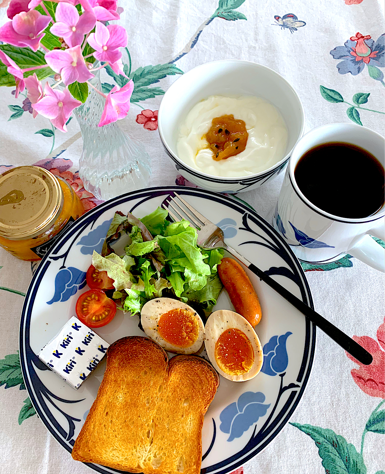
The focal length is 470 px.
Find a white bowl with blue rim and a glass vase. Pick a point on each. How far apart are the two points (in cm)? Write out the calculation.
White bowl with blue rim: at (227, 86), depth: about 39.4 cm
Glass vase: at (108, 151), depth: about 37.3 cm
Gap in the image plane: about 11.2 cm
Depth gap = 39.4 - 37.3 = 2.1 cm
Total distance = sqrt(gap in the image plane^2 + depth gap^2) = sqrt(11.2^2 + 2.1^2) = 11.4 cm
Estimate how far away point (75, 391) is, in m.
0.330
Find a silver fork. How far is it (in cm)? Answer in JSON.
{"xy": [217, 241], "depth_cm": 35.7}
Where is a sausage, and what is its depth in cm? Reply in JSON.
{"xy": [240, 290], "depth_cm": 34.0}
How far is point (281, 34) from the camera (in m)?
0.445
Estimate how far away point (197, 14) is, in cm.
45.8
